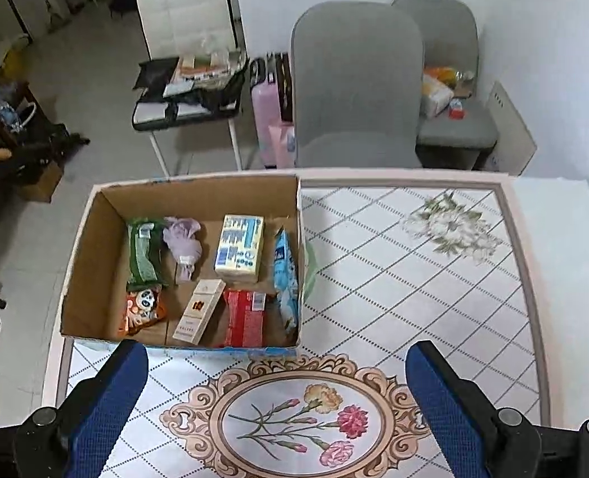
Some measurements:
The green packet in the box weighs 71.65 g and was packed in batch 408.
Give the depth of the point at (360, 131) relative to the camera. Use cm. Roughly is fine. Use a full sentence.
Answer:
The distance from the camera to the point at (360, 131) is 106 centimeters.
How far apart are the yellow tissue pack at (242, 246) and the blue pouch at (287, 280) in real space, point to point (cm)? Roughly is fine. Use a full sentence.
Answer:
The vector from the yellow tissue pack at (242, 246) to the blue pouch at (287, 280) has a length of 8 centimeters.
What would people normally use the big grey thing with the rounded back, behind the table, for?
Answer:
Sitting on.
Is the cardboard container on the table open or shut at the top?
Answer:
It is open at the top.
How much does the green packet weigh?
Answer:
The green packet weighs 71.65 g.
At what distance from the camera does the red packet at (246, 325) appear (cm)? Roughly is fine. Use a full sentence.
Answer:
The red packet at (246, 325) is at a depth of 46 centimeters.
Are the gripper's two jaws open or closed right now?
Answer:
The gripper is open, with its jaws spread wide apart.
